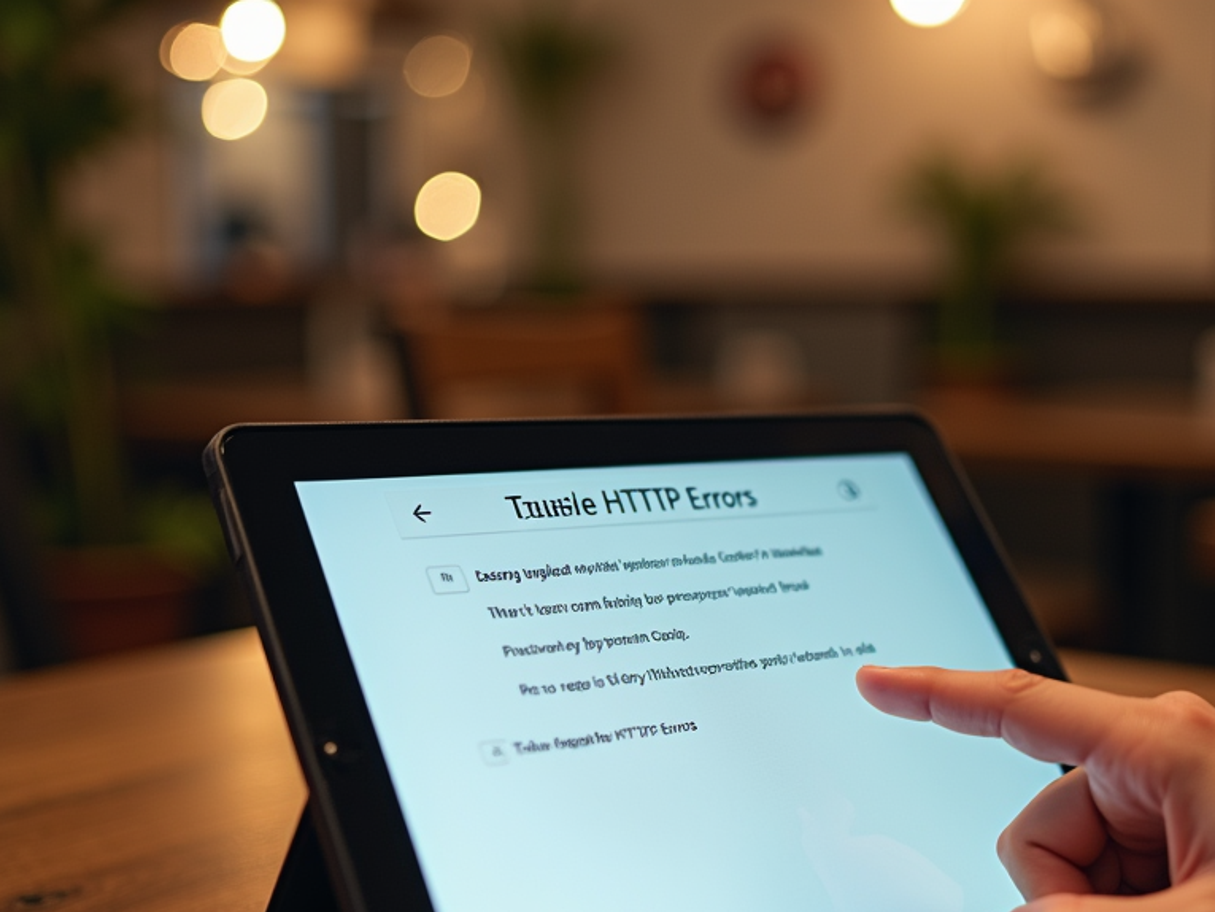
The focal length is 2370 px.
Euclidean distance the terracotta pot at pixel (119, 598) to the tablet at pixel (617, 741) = 284.2 centimeters
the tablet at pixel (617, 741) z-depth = 71.2 centimeters
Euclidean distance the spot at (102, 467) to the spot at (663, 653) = 287.2 centimeters
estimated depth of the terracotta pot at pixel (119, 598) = 340.5 centimeters
